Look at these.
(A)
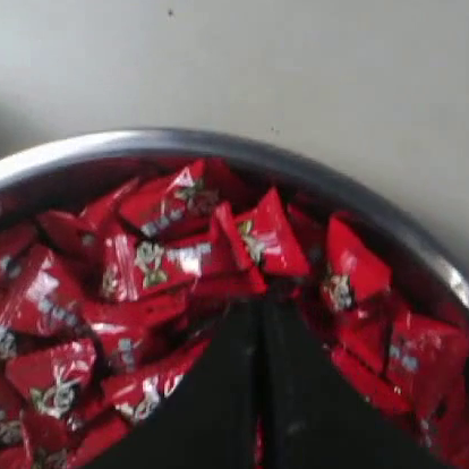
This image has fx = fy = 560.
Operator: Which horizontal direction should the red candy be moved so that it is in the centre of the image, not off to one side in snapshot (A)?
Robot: Right
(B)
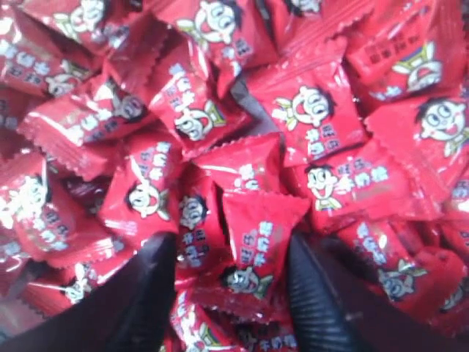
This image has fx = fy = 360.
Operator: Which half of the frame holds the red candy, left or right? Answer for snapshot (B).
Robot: Left
